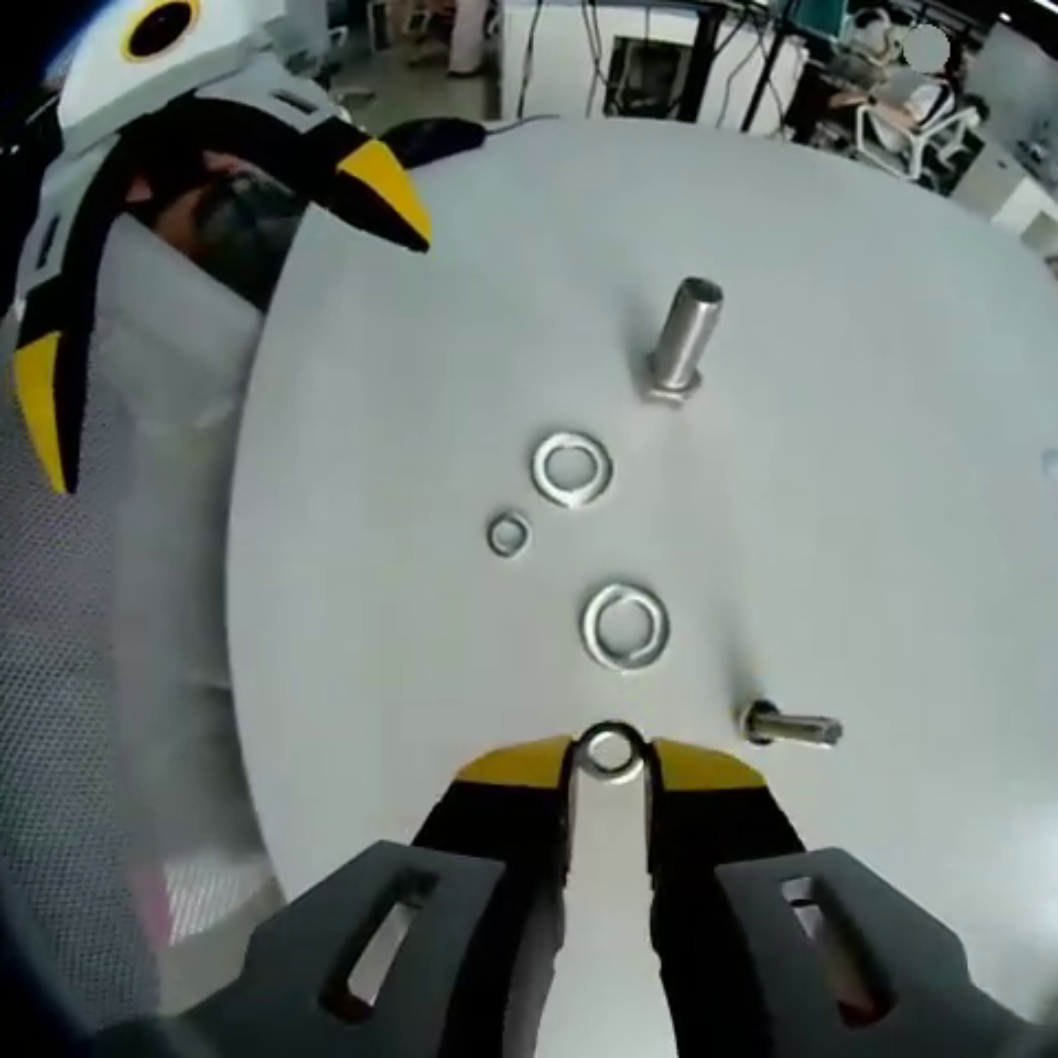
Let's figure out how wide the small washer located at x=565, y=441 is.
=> It's about 3.4 cm across.
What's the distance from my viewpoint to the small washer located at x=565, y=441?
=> That's 20.2 cm.
